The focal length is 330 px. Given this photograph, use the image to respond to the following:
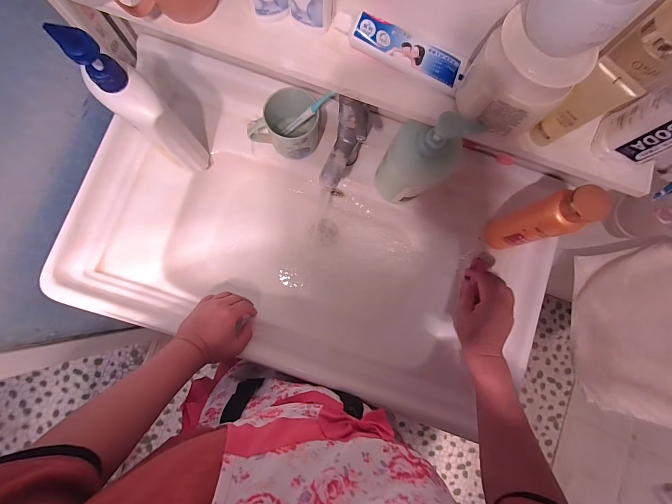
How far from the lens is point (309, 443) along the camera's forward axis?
26.3 centimetres

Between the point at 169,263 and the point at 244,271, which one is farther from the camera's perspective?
the point at 244,271

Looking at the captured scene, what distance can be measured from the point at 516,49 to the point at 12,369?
0.86 meters

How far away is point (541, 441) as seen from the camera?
4.115ft

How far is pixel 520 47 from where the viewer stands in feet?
0.95

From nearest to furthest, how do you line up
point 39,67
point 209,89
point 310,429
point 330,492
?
point 330,492 → point 310,429 → point 39,67 → point 209,89

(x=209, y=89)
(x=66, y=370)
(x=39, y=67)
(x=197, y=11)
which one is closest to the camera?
(x=197, y=11)

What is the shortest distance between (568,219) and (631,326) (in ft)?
1.19

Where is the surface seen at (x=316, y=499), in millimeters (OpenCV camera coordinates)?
(-13, 159, 210)

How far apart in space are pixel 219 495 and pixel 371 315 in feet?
1.55

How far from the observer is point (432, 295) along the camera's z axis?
0.63m

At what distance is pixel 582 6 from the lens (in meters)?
0.23

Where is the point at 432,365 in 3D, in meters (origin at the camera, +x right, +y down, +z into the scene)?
(0.173, 0.203, 0.581)

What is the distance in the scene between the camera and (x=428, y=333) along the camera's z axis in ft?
1.98

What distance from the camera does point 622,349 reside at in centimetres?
62.2

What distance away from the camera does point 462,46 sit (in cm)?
36.9

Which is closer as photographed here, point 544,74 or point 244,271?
point 544,74

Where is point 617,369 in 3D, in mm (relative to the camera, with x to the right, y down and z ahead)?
(539, 225, 622)

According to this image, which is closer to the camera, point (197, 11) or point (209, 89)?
point (197, 11)

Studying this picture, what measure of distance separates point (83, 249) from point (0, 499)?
1.409ft

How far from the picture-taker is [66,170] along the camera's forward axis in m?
0.57

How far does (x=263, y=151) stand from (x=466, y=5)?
384 mm

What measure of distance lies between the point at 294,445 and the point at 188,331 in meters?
0.30
